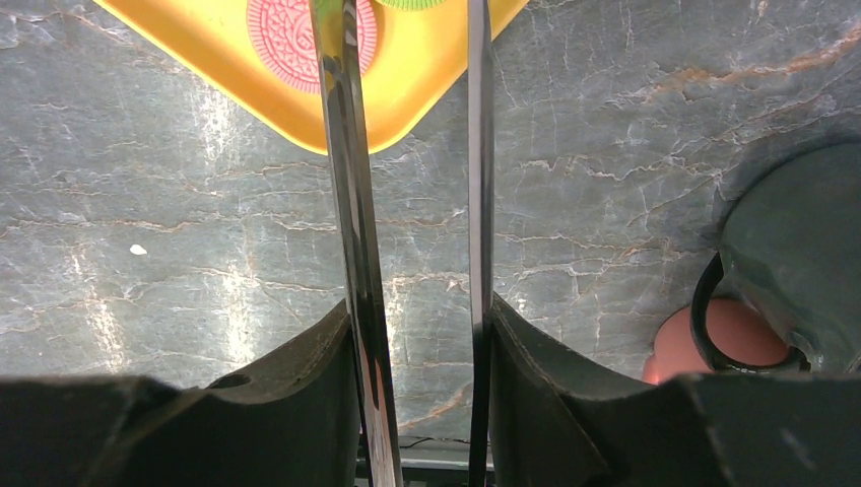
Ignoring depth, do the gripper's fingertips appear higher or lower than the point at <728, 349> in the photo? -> Higher
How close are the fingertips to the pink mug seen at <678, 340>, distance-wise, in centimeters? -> 17.8 cm
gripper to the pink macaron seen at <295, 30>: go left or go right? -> Left
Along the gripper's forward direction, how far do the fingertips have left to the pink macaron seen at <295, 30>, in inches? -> 2.8 in
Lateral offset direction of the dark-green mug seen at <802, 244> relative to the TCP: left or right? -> Right
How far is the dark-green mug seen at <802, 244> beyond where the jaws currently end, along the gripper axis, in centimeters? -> 2.9 cm
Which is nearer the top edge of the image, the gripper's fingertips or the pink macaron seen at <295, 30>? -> The pink macaron seen at <295, 30>
